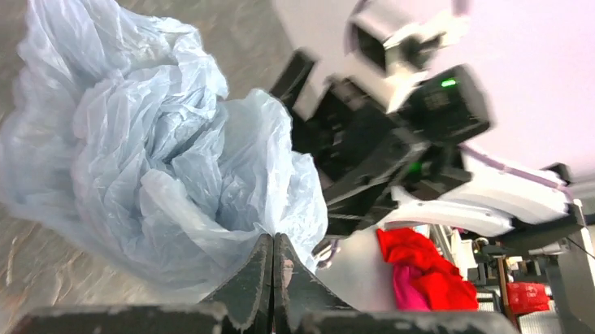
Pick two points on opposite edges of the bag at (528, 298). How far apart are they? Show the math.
Real size ≈ 22.0 cm
Edge pixels: (526, 283), (530, 312)
Apparent size = √((530 − 526)² + (312 − 283)²) = 29 px
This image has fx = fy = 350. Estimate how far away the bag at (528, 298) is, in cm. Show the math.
Depth = focal length × real size / apparent size = 350 × 22.0 / 29 = 265.5 cm
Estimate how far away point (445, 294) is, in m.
0.814
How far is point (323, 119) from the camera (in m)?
0.319
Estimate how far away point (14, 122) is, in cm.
16.4
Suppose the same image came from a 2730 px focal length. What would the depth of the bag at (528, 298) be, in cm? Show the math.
Depth = focal length × real size / apparent size = 2730 × 22.0 / 29 = 2071.0 cm
